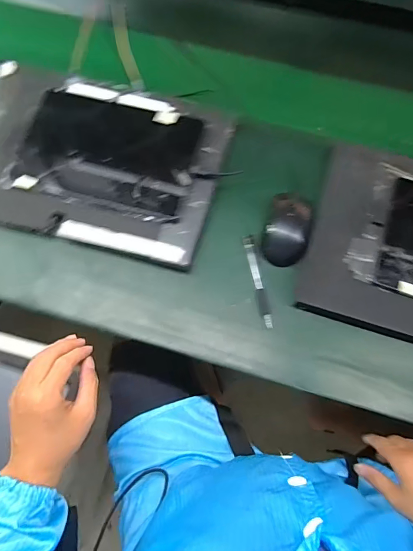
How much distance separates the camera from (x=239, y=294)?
0.511 metres

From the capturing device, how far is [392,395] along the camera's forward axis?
0.481m

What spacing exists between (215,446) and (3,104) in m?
0.631

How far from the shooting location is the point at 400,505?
44.9 centimetres

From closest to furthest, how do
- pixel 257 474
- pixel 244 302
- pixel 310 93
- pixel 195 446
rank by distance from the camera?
pixel 257 474 → pixel 244 302 → pixel 195 446 → pixel 310 93

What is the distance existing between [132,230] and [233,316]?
0.181 meters

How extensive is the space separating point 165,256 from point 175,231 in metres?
0.038

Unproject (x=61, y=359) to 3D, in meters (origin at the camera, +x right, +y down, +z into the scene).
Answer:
(-0.158, 0.091, 0.410)

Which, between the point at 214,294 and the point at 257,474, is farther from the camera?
the point at 214,294

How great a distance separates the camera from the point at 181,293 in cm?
51.5

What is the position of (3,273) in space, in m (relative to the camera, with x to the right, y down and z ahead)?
(-0.286, -0.002, 0.534)

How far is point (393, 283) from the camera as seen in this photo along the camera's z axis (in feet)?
1.585

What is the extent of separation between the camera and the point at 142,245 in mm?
520

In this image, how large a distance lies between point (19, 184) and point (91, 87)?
19.2 cm

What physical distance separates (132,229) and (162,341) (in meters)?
0.159

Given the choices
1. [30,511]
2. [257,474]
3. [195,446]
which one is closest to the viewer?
[30,511]

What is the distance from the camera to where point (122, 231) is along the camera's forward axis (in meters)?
0.523

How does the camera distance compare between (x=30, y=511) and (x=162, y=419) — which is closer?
(x=30, y=511)

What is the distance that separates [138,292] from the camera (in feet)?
1.708

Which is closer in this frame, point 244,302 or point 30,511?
point 30,511

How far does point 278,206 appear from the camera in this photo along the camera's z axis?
20.85 inches

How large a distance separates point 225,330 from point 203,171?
0.728ft

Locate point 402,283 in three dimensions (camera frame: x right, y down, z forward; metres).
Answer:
(0.250, 0.010, 0.480)
